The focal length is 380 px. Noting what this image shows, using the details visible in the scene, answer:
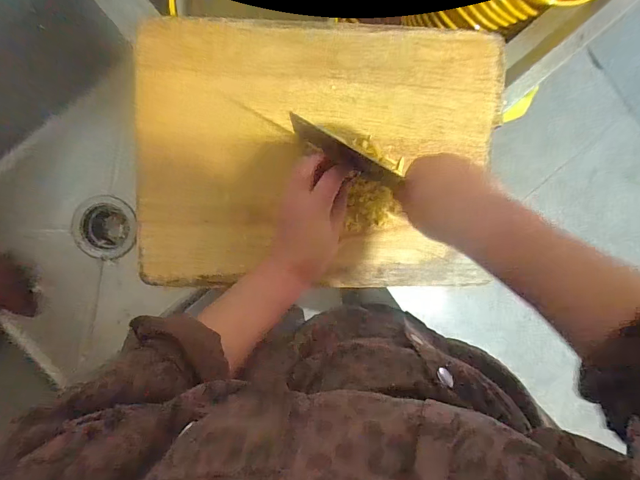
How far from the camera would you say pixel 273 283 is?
41.8cm

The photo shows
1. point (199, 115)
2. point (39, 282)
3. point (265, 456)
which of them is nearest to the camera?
point (265, 456)

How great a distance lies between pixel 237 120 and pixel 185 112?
5.8cm

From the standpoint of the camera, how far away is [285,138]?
0.447 meters

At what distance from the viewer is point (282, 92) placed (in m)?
0.454

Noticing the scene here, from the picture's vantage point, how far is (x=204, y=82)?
433mm

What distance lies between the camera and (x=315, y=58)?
45.7 cm

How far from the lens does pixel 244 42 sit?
1.469 ft

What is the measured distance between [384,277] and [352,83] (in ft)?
0.790

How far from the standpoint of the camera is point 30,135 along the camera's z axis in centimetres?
61.4

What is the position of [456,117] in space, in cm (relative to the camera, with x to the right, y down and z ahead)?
(16.8, -15.1, 47.3)

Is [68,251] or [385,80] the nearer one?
[385,80]

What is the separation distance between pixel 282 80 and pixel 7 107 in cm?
45.2

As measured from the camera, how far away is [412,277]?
1.564ft

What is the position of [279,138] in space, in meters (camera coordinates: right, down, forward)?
(-0.048, -0.120, 0.447)

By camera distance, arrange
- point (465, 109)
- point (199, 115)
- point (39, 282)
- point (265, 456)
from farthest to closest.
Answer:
point (39, 282) → point (465, 109) → point (199, 115) → point (265, 456)

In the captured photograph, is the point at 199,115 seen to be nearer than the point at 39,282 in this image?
Yes

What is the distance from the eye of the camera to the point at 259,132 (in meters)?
0.445

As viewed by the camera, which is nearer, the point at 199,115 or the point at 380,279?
the point at 199,115

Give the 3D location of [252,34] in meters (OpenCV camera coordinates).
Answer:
(-0.081, -0.245, 0.449)

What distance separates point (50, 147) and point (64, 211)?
124 mm

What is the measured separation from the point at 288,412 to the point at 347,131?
0.347 metres

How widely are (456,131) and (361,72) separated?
0.137m
